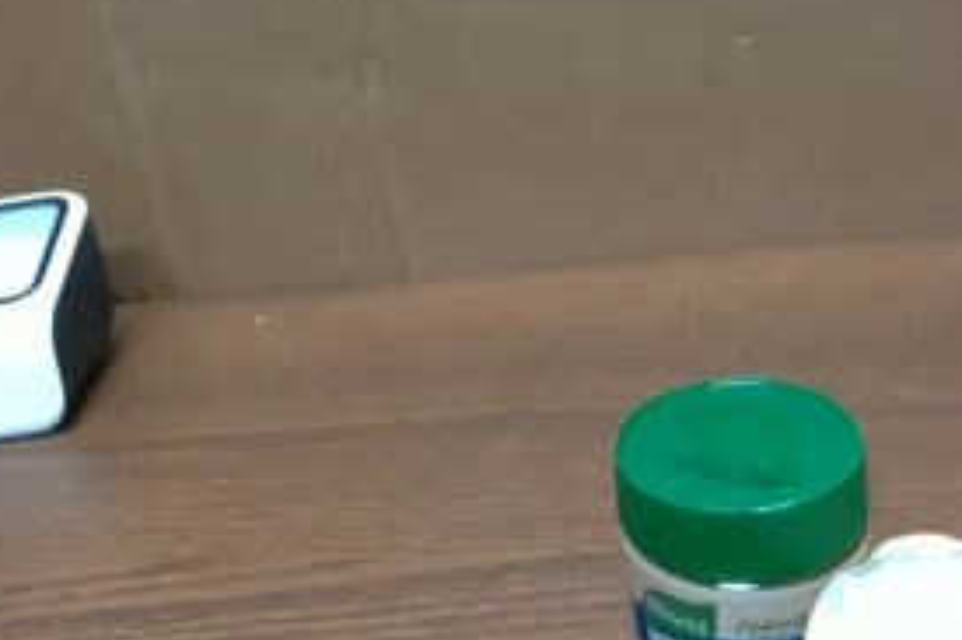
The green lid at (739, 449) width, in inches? 2.5 inches
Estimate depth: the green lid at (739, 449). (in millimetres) About 303 millimetres from the camera.
